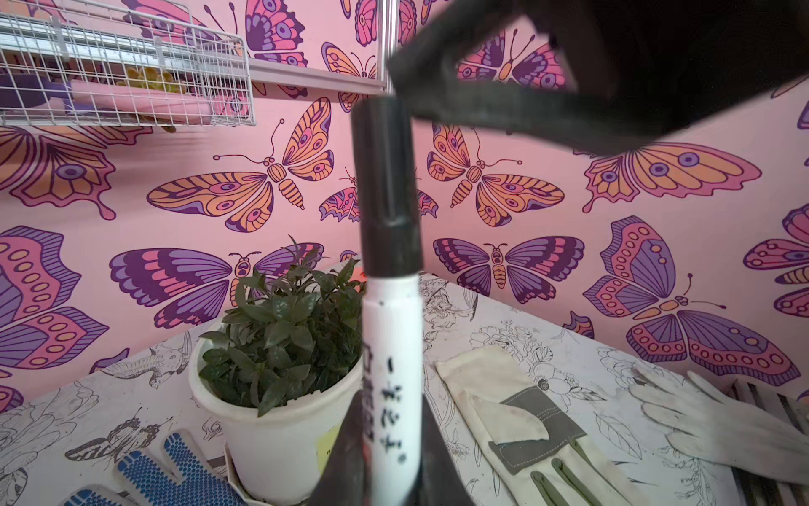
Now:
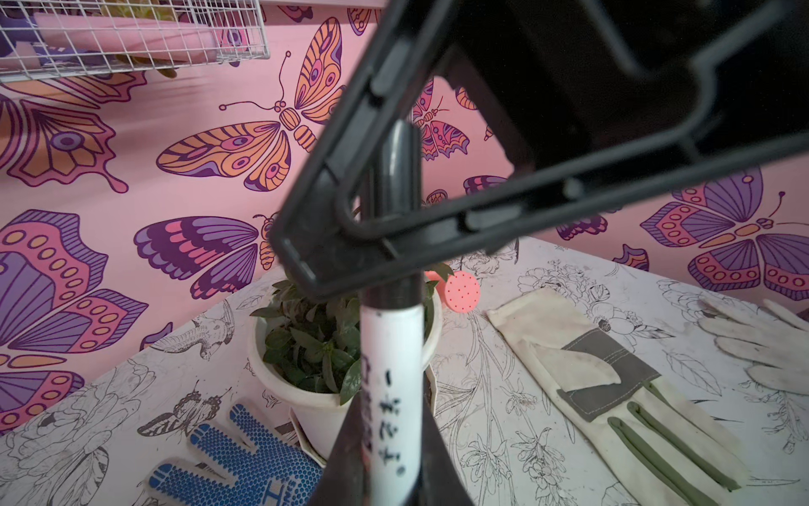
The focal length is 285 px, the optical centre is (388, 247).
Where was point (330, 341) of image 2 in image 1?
[263, 362]
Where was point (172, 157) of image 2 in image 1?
[162, 194]
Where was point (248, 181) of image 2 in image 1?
[229, 222]
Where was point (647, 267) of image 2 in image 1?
[593, 335]
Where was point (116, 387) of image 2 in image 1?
[54, 408]
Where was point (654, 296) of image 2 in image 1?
[593, 361]
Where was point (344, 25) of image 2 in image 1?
[334, 104]
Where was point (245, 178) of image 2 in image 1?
[226, 219]
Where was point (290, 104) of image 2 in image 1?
[278, 160]
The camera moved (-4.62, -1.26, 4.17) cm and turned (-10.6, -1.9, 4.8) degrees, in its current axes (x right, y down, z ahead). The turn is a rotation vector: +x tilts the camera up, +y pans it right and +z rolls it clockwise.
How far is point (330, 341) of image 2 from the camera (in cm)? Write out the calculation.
Same point in image 1: (263, 362)
Lens distortion: small
Corrected for the turn = (263, 362) rotated by (10.6, 1.9, -4.8) degrees = (288, 312)
Shift in x = 288 - 330 = -42 px
Pixels from centre = 288 - 388 = -100 px
Depth = (focal length * move right - pixels from centre * move ahead) / shift = (285 * (-4.62) - (-100) * 4.17) / (-42) = (-1316.7 - (-417)) / (-42) = -899.7 / (-42) = 21.4 cm
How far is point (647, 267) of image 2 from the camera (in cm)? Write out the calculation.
Same point in image 1: (593, 335)
Lens distortion: small
Corrected for the turn = (593, 335) rotated by (10.6, 1.9, -4.8) degrees = (605, 264)
Shift in x = 605 - 647 = -42 px
Pixels from centre = 605 - 388 = 217 px
Depth = (focal length * move right - pixels from centre * move ahead) / shift = (285 * (-4.62) - 217 * 4.17) / (-42) = (-1316.7 - 904.89) / (-42) = -2221.59 / (-42) = 52.9 cm
